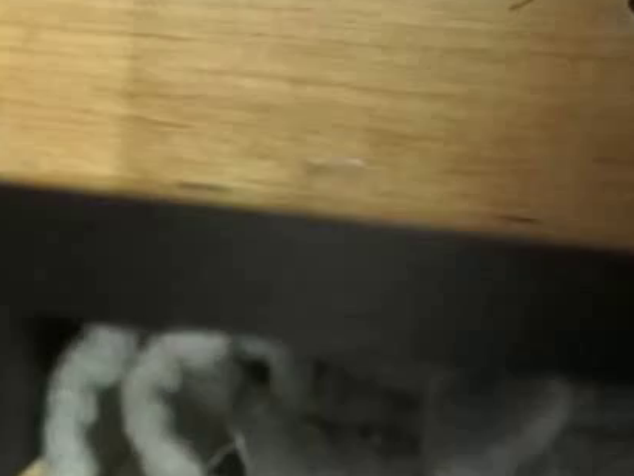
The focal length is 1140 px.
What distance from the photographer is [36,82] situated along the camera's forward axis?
0.222 meters

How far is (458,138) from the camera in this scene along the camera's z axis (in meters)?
0.220

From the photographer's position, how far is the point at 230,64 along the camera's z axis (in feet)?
0.724

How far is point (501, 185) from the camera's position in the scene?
0.722 feet

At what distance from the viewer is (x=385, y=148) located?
220 millimetres

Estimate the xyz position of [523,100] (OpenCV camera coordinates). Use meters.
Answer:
(0.038, -0.025, 0.219)

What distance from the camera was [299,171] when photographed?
0.725 ft

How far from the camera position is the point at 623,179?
0.720ft

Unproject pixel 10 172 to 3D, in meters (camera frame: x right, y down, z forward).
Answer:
(-0.061, -0.013, 0.223)

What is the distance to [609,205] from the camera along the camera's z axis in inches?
8.65

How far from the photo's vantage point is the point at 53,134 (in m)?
0.222

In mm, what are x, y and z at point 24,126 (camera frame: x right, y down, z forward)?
(-58, -22, 222)
